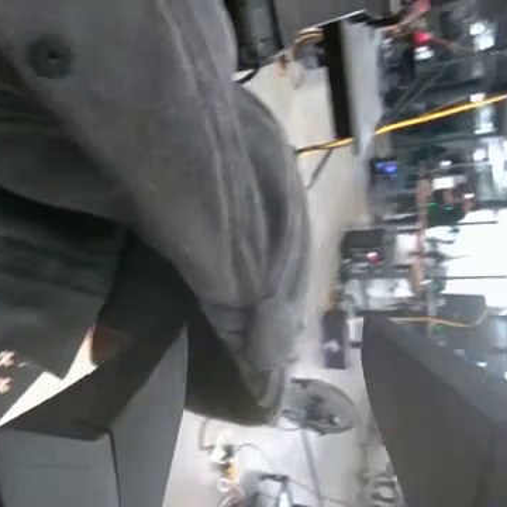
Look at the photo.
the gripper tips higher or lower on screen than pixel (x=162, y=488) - higher
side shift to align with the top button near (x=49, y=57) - left: 5 centimeters
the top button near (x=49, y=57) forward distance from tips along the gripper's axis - 2 centimeters
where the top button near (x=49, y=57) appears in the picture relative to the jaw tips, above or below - above
